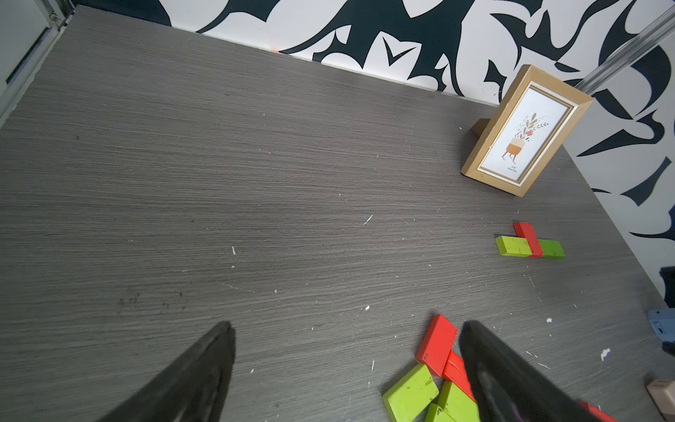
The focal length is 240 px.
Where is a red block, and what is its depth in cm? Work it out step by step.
Position in the image: (441, 333)
Edge pixels: (428, 367), (448, 321)
Size in pixels = √((448 - 428)² + (367 - 321)²) = 50 px
Physical size ≈ 5.9 cm
Distance = focal length × physical size / size in pixels = 240 × 5.9 / 50 = 28.3 cm
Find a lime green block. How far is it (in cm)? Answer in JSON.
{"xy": [512, 247], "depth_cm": 40.9}
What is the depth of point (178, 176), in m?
0.302
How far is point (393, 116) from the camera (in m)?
0.499
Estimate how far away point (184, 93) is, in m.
0.364
